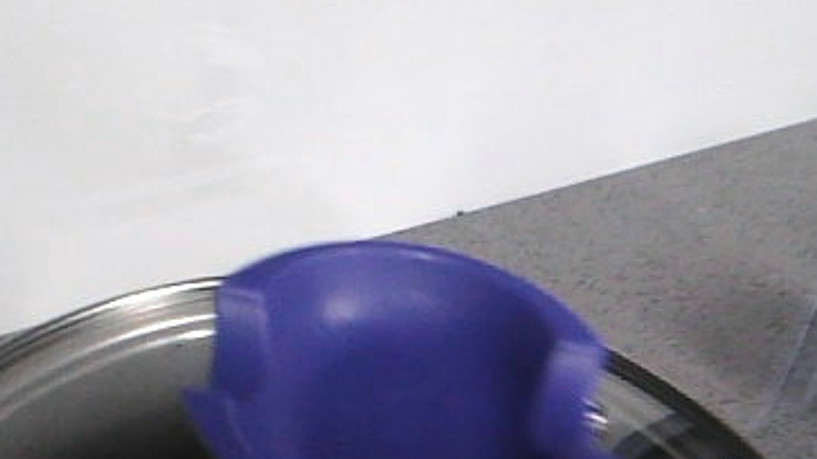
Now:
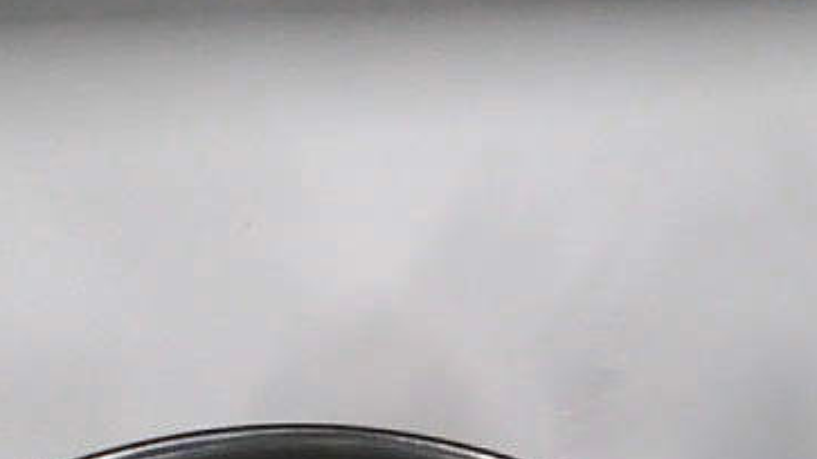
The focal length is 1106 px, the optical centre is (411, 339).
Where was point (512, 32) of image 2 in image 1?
out of view
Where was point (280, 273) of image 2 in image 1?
out of view
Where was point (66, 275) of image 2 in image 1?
out of view
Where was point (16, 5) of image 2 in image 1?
out of view
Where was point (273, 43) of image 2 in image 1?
out of view
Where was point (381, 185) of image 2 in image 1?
out of view
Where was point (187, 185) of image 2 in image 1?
out of view
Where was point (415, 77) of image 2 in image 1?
out of view
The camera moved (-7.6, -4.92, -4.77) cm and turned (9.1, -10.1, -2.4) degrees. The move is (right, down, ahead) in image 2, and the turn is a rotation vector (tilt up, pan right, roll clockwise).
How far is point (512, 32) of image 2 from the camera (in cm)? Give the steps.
In image 1: out of view, so can't triangulate
Depth by eye ≈ 38.6 cm
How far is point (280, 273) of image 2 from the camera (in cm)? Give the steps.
In image 1: out of view, so can't triangulate
Depth by eye ≈ 39.0 cm
